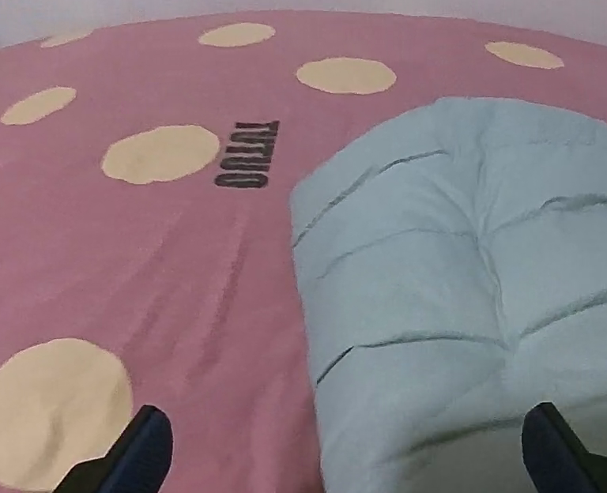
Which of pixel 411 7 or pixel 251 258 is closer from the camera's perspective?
pixel 251 258

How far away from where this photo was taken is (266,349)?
0.765 feet

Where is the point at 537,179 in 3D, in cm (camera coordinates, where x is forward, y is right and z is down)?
(19.6, 10.2, -3.1)

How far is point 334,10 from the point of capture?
2.293 ft

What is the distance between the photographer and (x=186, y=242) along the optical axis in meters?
0.292

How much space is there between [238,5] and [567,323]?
0.748 meters

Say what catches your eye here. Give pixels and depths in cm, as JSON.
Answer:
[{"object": "pale blue padded jacket", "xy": [529, 326], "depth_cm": 15.2}]

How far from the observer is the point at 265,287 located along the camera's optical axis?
0.265m

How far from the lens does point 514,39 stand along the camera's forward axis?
23.49 inches

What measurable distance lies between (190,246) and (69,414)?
125 mm

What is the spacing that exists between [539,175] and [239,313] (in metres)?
0.162

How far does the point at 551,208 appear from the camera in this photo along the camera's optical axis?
0.613 feet

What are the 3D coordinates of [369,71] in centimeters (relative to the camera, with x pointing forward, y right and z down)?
(49.2, 6.7, -18.7)

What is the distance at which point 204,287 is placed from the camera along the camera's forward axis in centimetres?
26.4

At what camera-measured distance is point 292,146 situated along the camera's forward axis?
0.373m

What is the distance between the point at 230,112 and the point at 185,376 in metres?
0.274

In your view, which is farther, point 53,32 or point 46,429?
point 53,32

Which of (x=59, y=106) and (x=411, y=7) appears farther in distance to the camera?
(x=411, y=7)
